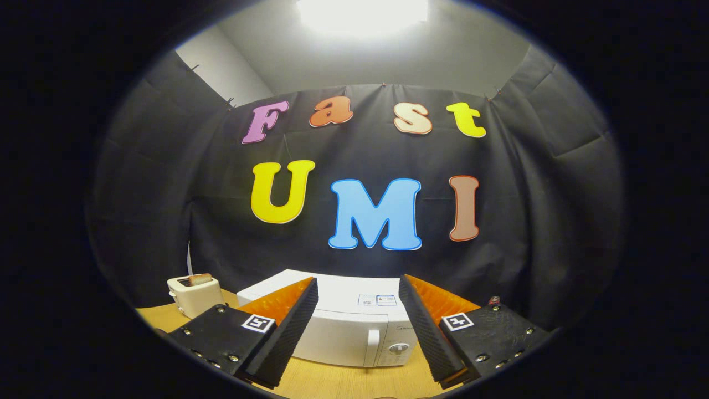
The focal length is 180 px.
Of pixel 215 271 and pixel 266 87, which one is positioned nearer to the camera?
pixel 215 271

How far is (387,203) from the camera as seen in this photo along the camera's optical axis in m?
0.64

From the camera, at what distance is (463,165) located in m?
0.66

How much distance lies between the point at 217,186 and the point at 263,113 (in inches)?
21.11

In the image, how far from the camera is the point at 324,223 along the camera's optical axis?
2.119ft

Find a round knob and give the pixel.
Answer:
[397,349]

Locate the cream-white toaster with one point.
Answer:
[191, 296]

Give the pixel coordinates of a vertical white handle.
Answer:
(374, 346)

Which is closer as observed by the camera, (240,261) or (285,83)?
(240,261)

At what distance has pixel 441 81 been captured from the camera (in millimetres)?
1434

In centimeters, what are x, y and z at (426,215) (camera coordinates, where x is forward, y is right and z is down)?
(62.6, 24.5, 3.8)

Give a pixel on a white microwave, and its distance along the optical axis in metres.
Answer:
[349,327], 0.254 metres

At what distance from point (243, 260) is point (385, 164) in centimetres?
74.8

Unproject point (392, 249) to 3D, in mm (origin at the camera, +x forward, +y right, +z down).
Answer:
(609, 116, 169)

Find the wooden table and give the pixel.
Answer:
[343,379]

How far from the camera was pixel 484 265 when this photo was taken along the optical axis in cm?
57.0

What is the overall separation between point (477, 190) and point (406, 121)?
1.548 feet

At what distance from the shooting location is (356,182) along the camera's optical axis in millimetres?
667

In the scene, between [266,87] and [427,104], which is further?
[266,87]

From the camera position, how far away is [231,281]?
2.005 ft

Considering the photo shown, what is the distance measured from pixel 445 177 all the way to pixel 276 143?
0.77 meters

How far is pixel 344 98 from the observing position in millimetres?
785
